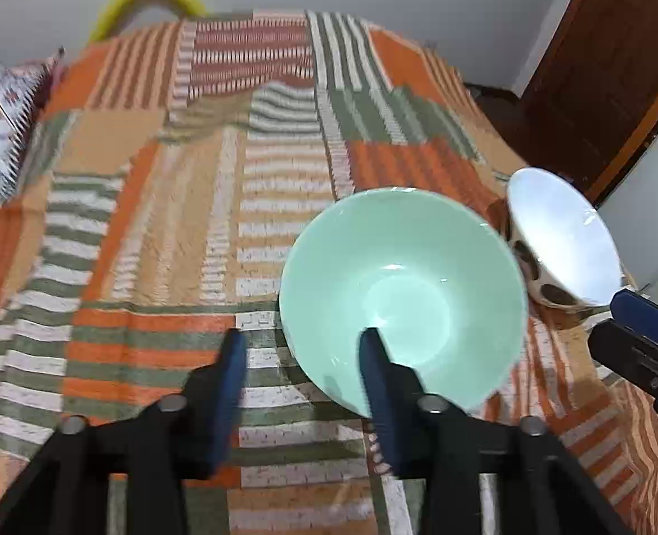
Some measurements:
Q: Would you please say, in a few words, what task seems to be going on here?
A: Possibly picking up a bowl
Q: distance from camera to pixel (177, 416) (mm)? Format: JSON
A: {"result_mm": 71}
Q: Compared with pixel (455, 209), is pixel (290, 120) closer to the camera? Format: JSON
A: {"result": false}
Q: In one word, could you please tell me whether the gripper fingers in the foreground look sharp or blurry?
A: Blurry
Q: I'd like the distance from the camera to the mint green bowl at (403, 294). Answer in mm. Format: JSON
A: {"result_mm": 236}
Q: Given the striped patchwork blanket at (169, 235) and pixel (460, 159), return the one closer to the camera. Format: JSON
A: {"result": "striped patchwork blanket at (169, 235)"}
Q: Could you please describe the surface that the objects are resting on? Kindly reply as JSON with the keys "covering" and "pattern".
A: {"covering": "fabric", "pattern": "striped patchwork"}
